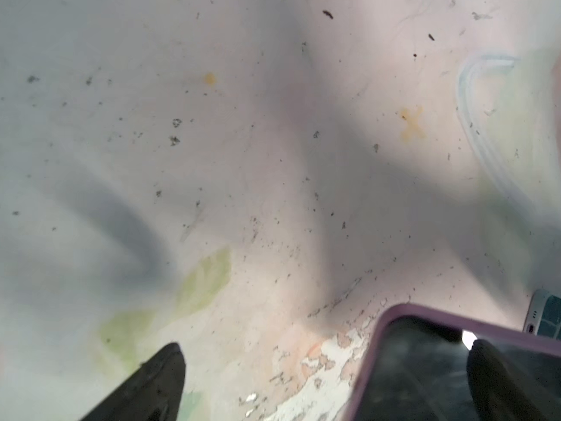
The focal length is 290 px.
Where's the phone seen at (x=474, y=375) relative to the claw, left or right?
(1) right
(2) left
(1) right
